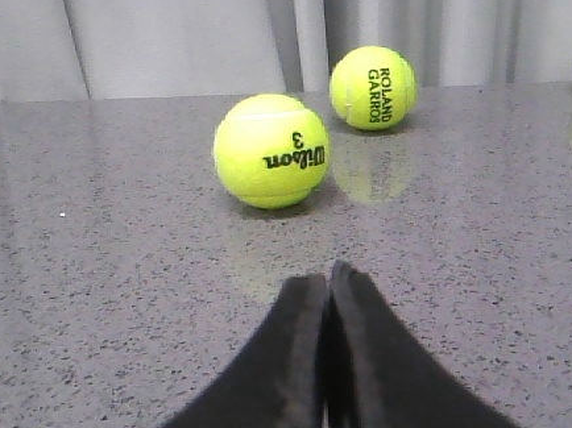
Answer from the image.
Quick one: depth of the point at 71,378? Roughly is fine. Roughly 27 cm from the viewpoint.
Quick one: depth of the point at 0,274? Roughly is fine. Roughly 35 cm from the viewpoint.
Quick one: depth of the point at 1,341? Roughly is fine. Roughly 29 cm from the viewpoint.
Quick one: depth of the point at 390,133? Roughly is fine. Roughly 52 cm from the viewpoint.
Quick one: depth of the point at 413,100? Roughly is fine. Roughly 52 cm from the viewpoint.
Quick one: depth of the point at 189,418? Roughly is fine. Roughly 7 cm from the viewpoint.
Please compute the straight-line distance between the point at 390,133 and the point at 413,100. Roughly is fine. Somewhere around 3 cm.
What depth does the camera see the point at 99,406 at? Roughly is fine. 25 cm.
